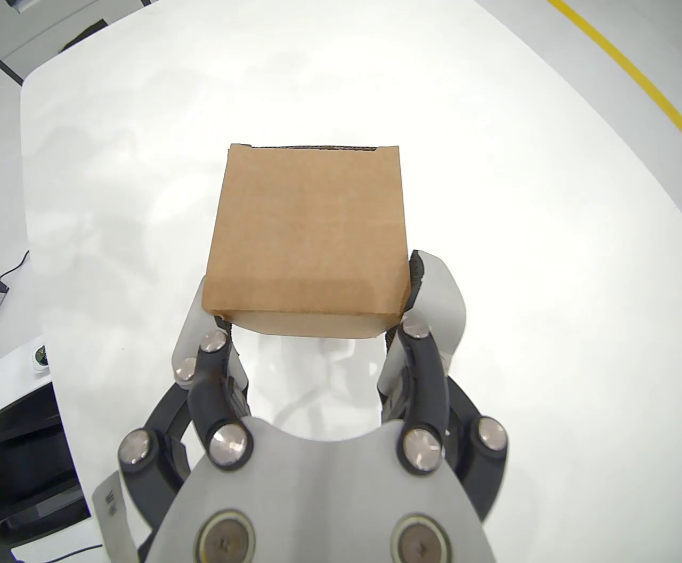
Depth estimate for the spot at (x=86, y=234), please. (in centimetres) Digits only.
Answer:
25.2
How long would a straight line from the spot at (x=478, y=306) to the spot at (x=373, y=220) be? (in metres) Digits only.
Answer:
0.157
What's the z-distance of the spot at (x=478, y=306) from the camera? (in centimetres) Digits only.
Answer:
20.9
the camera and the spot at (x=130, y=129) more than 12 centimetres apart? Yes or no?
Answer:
Yes
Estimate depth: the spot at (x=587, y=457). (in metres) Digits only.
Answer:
0.174
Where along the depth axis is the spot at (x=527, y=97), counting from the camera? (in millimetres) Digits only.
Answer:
257
